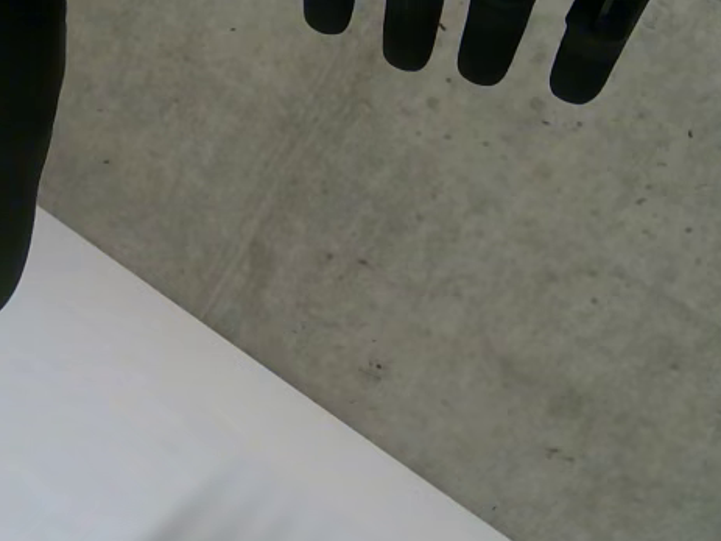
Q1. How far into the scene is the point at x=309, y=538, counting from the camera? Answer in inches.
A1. Maybe 18.2 in.

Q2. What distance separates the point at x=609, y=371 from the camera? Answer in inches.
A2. About 25.5 in from the camera.

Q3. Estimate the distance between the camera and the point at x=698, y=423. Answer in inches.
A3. Roughly 25.0 in from the viewpoint.

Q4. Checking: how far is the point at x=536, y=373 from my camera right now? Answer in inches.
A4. Approximately 26.1 in.

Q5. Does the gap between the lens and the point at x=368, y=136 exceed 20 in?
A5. yes

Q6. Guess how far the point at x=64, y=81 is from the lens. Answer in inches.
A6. About 29.5 in from the camera.

